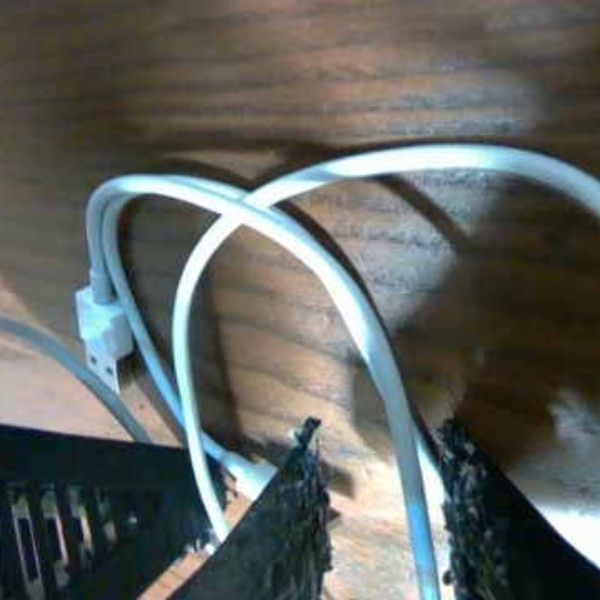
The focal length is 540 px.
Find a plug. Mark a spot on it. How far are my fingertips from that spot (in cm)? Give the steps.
Where the fingertips would meet: at (370, 496), depth ≈ 9.5 cm
Plug: at (100, 317), depth ≈ 12.7 cm
Ahead = object depth - fingertip depth = 12.7 - 9.5 = 3.2 cm
Right of the fingertips ≈ -6.3 cm
Down from the fingertips ≈ -3.0 cm
Straight-line distance = √(ahead² + right² + down²) = √(3.2² + (-6.3)² + (-3.0)²) = 7.7 cm
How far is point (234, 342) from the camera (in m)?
0.114
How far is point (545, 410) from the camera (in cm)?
8.3
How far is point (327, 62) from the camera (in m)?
0.077
